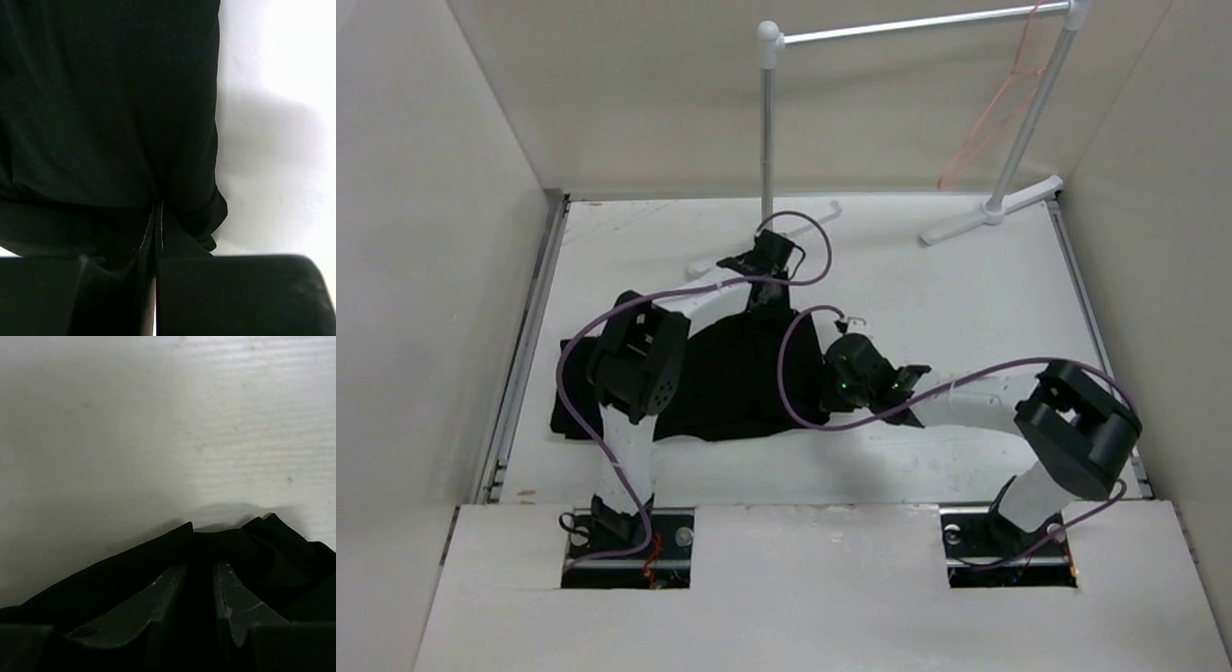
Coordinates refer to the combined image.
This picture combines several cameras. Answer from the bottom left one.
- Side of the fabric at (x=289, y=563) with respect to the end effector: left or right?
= right
